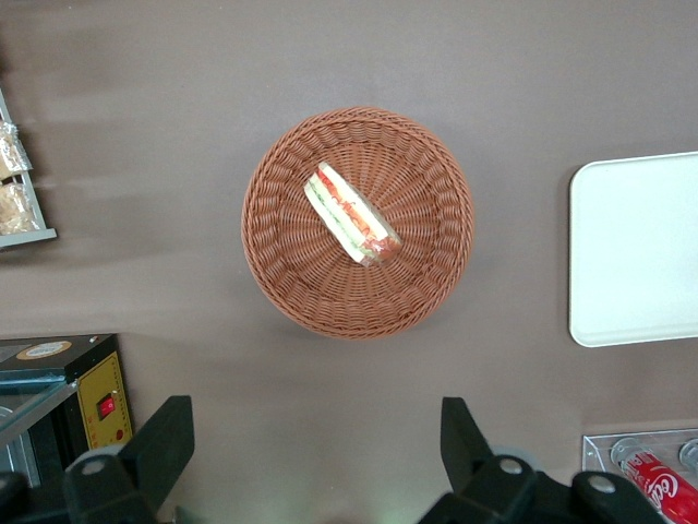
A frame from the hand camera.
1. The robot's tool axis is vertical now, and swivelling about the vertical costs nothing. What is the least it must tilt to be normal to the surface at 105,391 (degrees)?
90°
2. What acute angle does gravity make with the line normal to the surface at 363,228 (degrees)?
37°
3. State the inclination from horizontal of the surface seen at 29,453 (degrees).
8°
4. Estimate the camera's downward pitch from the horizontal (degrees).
79°
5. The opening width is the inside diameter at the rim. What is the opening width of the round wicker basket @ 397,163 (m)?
0.273 m
